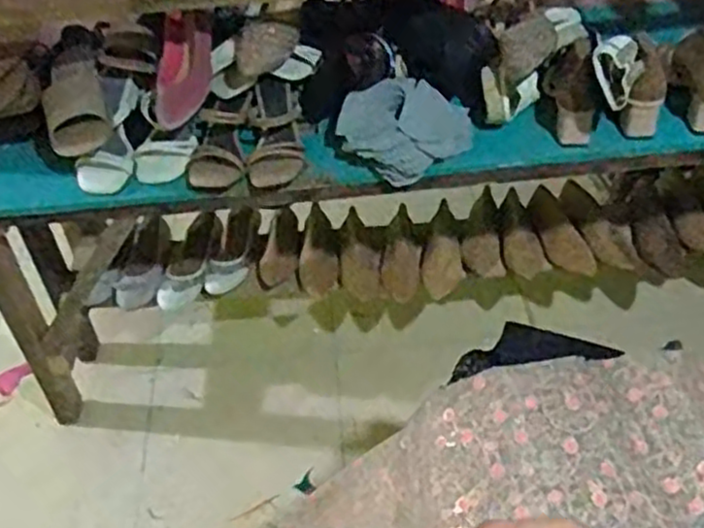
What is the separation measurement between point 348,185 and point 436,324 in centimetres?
65.6

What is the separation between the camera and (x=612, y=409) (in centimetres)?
80.0

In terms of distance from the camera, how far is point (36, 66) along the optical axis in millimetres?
1239

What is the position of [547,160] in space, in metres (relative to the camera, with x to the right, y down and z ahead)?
(0.299, -0.158, 1.134)

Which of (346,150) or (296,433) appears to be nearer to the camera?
(346,150)

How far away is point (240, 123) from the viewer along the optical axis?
3.893 feet

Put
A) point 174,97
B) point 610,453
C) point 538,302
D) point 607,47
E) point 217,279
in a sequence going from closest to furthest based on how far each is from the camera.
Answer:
point 610,453 < point 607,47 < point 174,97 < point 217,279 < point 538,302

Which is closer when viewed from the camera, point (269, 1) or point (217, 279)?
point (269, 1)

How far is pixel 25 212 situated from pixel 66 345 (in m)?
0.388

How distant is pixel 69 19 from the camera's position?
119.4cm

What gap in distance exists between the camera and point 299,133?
1.158 metres

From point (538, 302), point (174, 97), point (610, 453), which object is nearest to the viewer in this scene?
point (610, 453)

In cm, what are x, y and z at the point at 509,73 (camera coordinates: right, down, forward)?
(22.9, -27.7, 107.8)

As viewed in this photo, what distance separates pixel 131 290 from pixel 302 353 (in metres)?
0.409

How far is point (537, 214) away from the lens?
1544mm

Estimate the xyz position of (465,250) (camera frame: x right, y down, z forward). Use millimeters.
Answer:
(232, -27, 1516)

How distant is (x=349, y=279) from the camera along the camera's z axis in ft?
4.961

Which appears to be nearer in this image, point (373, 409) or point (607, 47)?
point (607, 47)

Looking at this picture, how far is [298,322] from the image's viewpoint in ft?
5.678

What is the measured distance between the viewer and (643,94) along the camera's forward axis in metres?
1.069

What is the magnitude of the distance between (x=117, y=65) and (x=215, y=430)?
0.763 metres

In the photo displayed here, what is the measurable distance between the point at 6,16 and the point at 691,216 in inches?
50.60

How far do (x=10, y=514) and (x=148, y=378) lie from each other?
1.243 feet
